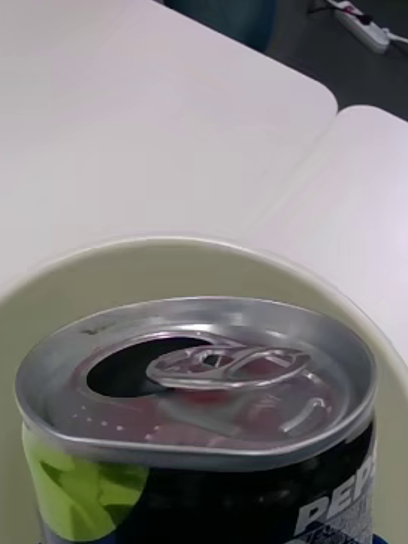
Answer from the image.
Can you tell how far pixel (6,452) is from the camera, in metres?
0.284m
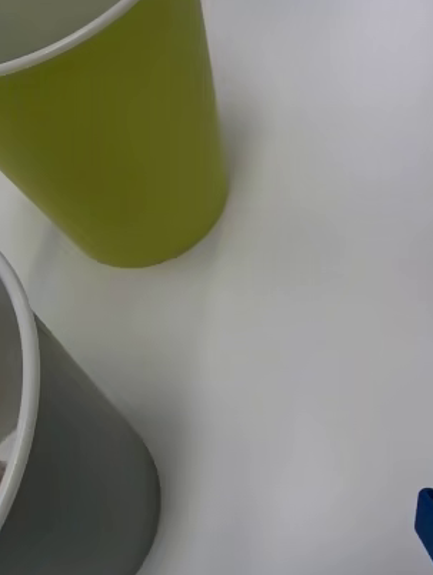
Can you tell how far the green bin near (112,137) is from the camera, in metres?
0.353m
